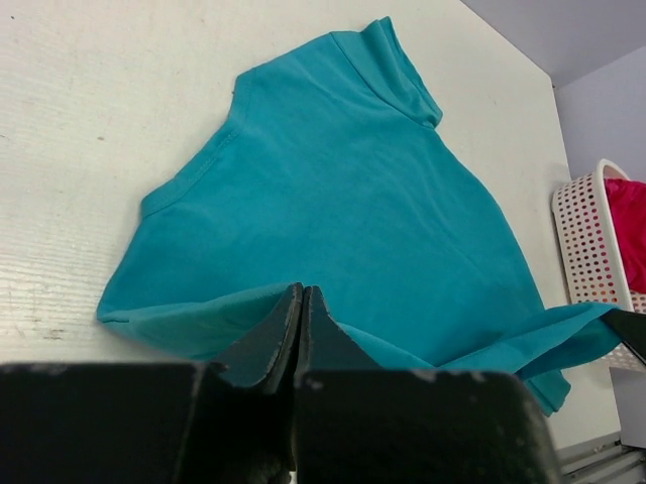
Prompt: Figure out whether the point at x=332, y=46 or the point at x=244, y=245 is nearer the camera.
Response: The point at x=244, y=245.

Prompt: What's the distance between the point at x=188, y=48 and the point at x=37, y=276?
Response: 0.211 m.

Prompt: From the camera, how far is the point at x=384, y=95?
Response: 0.459 m.

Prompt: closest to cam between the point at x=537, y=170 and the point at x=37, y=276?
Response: The point at x=37, y=276.

